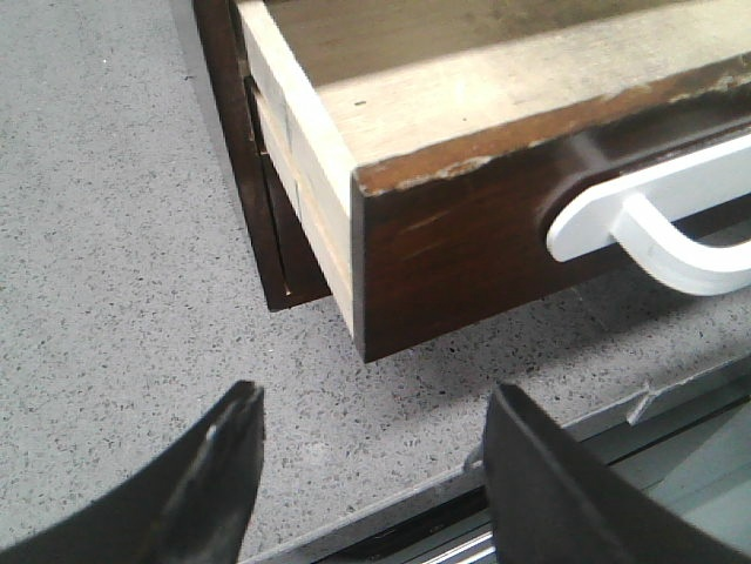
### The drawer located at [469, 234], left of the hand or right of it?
Should be right.

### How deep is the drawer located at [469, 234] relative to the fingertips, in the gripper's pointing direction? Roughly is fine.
5 cm ahead.

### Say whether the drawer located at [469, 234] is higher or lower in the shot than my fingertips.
In the shot, the drawer located at [469, 234] appears higher than the fingertips.

